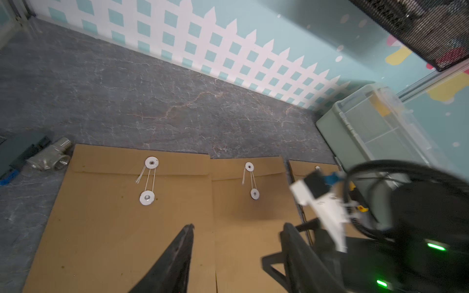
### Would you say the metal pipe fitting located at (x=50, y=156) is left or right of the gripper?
left

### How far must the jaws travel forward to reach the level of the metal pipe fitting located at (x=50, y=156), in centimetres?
16.8

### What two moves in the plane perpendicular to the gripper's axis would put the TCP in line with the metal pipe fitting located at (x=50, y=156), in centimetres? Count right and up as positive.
(-30.6, -5.4)

